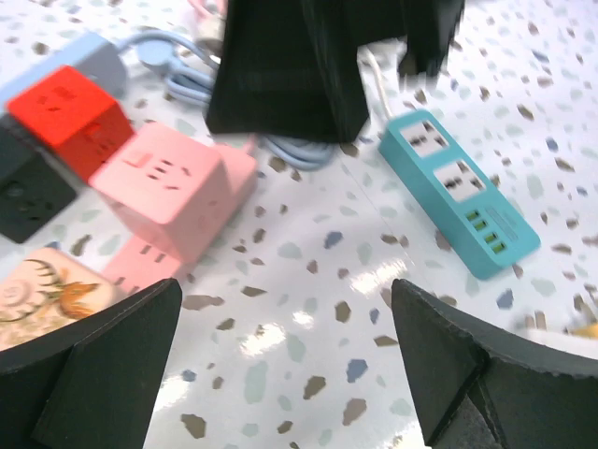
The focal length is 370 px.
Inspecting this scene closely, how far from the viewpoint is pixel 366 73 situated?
398 mm

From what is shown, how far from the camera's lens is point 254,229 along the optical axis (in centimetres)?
30.3

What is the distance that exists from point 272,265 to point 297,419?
0.111 metres

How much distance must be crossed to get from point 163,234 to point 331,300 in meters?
0.133

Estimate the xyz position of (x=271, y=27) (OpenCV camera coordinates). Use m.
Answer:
(-0.011, -0.066, 0.119)

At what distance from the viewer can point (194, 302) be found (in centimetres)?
27.2

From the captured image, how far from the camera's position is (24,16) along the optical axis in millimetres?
404

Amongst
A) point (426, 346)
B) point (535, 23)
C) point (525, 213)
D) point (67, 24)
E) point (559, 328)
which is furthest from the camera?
point (535, 23)

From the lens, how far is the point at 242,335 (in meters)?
0.264

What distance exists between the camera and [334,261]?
0.967ft

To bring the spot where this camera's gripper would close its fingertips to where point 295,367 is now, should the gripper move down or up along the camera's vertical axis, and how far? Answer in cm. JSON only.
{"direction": "down", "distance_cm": 7.4}

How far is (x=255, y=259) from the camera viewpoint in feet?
0.954

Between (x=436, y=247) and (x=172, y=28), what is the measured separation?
373 millimetres

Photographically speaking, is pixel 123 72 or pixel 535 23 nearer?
pixel 123 72

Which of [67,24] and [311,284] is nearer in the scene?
[311,284]

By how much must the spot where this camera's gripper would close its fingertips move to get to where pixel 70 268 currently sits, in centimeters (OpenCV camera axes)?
(-11.5, -0.3, 4.2)

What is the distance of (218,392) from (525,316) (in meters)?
0.239

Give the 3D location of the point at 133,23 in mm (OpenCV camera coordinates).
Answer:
(-196, -232, 410)

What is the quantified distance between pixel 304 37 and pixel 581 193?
0.348 metres

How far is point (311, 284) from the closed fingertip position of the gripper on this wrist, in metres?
0.138

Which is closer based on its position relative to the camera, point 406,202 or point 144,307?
point 144,307

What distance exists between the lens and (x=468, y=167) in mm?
309

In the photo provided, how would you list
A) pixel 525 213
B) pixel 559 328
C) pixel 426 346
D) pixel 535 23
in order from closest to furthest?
pixel 426 346 → pixel 559 328 → pixel 525 213 → pixel 535 23

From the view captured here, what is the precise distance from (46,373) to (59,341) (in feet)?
0.051

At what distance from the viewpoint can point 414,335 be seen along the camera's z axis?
0.120 m

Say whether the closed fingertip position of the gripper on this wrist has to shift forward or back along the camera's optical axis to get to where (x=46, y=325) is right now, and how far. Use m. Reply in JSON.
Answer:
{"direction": "forward", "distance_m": 0.028}

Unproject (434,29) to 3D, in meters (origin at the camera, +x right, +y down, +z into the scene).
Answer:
(0.041, -0.063, 0.115)
